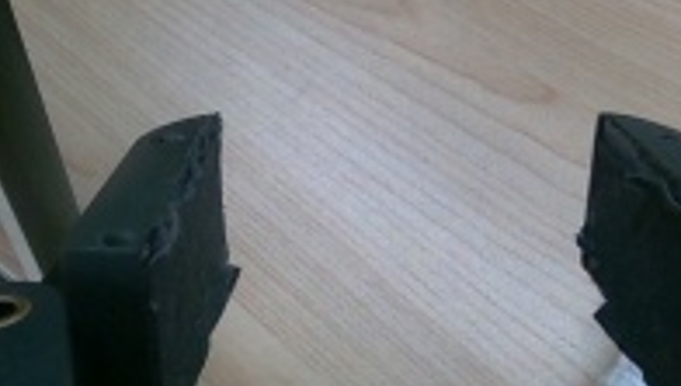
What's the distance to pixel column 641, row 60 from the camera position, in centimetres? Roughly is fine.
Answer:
Approximately 20 centimetres
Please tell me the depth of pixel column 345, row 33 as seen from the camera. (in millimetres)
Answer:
Approximately 216 millimetres
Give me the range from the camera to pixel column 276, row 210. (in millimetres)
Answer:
Approximately 199 millimetres
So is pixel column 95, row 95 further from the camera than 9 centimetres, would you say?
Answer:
Yes
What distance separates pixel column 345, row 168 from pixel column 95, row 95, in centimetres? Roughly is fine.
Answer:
Approximately 8 centimetres
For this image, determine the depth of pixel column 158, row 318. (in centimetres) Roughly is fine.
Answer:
Approximately 7 centimetres
